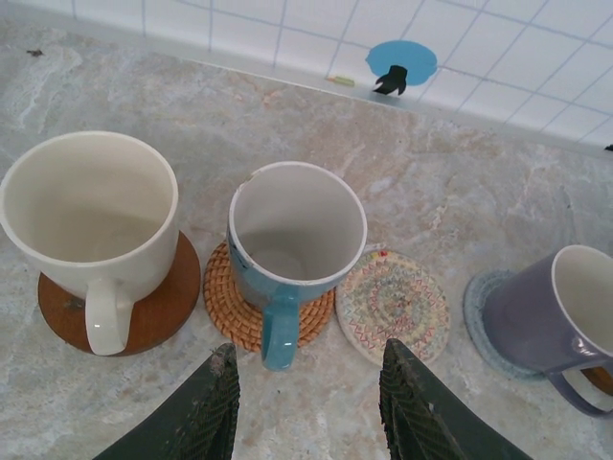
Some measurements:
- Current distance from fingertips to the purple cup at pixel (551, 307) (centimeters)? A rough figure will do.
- 25 cm
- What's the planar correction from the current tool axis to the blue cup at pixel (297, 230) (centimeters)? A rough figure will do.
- left: 1 cm / down: 6 cm
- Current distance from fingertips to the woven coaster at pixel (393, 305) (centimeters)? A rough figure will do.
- 24 cm
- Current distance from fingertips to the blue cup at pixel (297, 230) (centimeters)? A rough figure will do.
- 19 cm
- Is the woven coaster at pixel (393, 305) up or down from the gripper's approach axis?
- down
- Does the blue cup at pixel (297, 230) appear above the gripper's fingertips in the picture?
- yes
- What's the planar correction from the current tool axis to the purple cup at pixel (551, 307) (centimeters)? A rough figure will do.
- right: 17 cm / down: 10 cm
